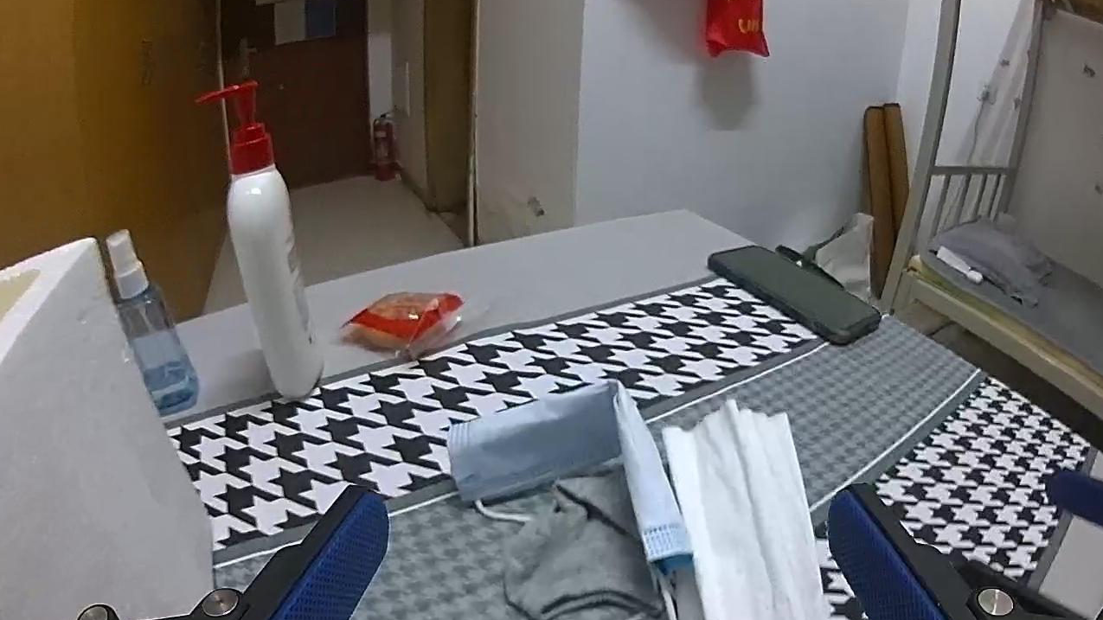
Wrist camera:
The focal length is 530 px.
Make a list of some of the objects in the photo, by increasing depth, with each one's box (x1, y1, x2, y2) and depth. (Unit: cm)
- blue face mask: [447, 380, 692, 573], 24.7 cm
- white pump bottle: [197, 81, 324, 399], 24.7 cm
- red snack package: [343, 292, 465, 355], 35.1 cm
- gray cloth: [931, 215, 1053, 306], 123.3 cm
- red fire extinguisher: [372, 114, 398, 181], 323.5 cm

